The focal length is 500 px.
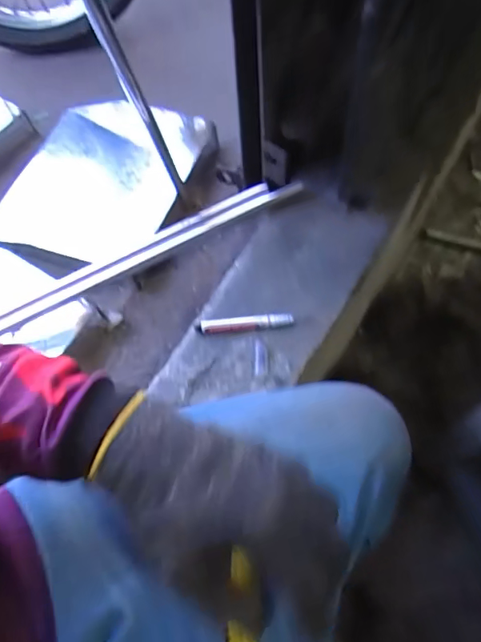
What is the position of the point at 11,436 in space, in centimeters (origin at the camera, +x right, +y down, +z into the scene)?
(-13.0, 6.6, 28.2)

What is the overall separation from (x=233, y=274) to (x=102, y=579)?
1.200ft

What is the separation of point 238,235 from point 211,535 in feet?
1.81

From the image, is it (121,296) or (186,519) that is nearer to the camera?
(186,519)

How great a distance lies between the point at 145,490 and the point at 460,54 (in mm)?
961

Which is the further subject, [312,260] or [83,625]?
[312,260]

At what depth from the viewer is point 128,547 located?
0.35 meters

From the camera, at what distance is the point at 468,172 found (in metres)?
1.09

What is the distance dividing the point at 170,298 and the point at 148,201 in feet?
0.72

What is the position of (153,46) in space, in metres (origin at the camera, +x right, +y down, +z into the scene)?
(-0.164, -0.516, 0.932)

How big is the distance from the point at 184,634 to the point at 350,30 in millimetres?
556

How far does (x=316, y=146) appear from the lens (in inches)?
23.56

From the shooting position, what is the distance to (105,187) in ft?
2.75

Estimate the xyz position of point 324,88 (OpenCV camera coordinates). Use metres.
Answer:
(0.094, -0.260, 0.555)

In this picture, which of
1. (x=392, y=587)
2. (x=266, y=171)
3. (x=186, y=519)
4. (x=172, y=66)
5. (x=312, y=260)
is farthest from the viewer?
(x=172, y=66)

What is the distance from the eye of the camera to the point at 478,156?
108.3 centimetres

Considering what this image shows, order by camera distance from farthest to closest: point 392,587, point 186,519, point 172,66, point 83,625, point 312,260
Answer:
point 172,66 → point 392,587 → point 312,260 → point 83,625 → point 186,519

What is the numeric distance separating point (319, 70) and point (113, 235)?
0.47m

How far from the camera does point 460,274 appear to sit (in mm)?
965

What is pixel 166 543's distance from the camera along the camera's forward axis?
271 mm

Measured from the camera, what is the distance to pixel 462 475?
2.357 feet

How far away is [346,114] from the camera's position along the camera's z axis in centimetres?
55.3

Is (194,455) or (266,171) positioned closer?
(194,455)
